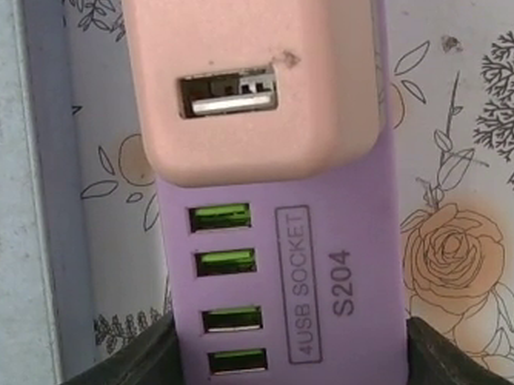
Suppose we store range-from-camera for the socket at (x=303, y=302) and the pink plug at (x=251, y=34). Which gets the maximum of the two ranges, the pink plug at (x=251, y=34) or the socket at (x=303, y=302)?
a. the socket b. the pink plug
a
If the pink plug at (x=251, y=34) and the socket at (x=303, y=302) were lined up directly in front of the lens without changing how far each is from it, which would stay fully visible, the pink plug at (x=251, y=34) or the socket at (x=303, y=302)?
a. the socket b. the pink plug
b
